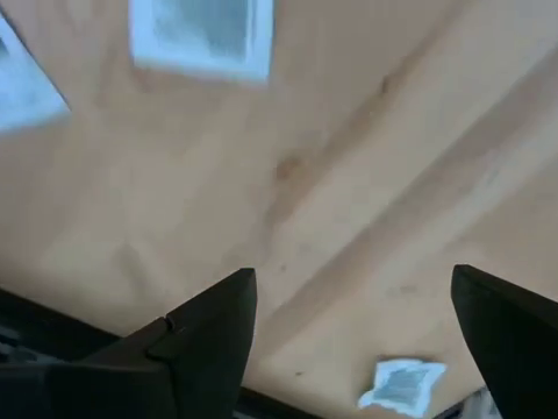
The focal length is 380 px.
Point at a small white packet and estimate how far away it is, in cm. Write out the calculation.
Location: (195, 36)
Edges: (131, 40), (272, 40)
Size in pixels = 272 - 131 = 141 px
Actual size ≈ 5.3 cm
Distance from the camera = focal length * actual size / size in pixels = 380 * 5.3 / 141 = 14.3 cm
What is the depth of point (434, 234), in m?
0.20
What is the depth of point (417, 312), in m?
0.24
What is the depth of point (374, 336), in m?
0.25
